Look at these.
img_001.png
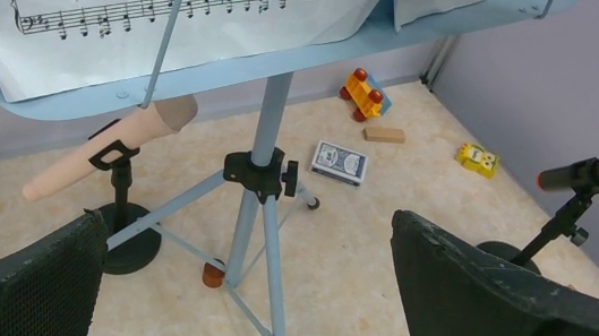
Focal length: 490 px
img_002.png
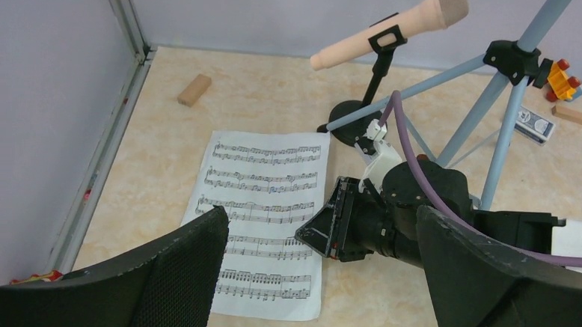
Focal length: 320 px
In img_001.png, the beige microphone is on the left.
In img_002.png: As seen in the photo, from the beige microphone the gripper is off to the left.
